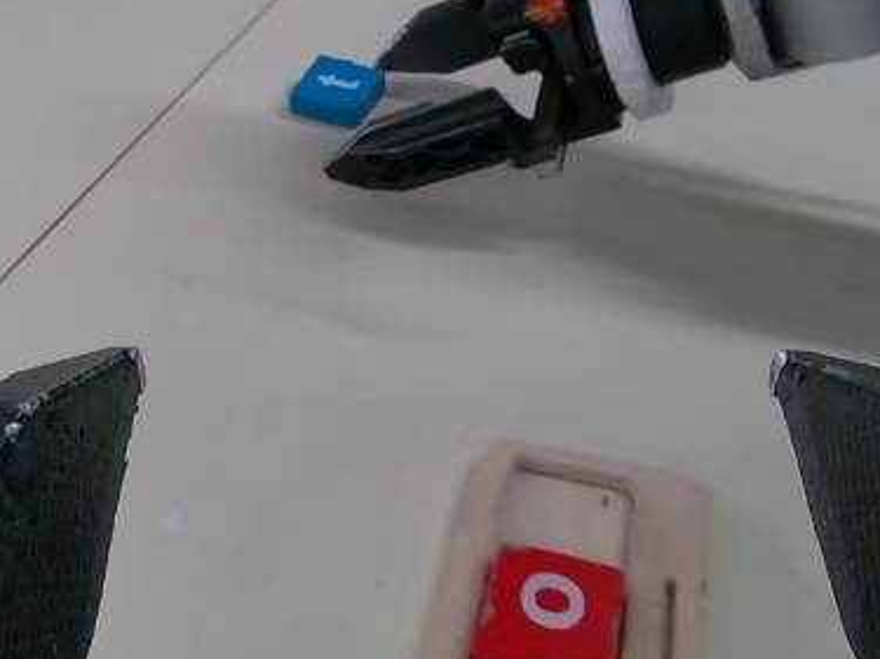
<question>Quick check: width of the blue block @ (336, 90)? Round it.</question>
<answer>~3 cm.</answer>
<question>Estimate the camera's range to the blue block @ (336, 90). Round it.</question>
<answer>~37 cm.</answer>
